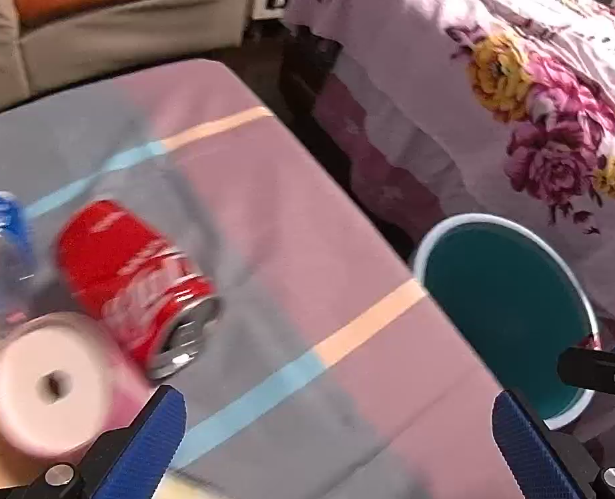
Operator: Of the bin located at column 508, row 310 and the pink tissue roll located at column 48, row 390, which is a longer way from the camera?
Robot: The bin
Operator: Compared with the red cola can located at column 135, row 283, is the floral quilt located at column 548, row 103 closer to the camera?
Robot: No
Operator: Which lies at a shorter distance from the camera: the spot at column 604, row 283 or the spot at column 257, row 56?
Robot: The spot at column 604, row 283
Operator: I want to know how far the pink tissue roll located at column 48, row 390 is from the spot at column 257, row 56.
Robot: 58.4 in
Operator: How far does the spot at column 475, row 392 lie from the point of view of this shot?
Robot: 9.4 in
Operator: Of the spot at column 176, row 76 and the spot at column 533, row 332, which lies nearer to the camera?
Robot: The spot at column 176, row 76
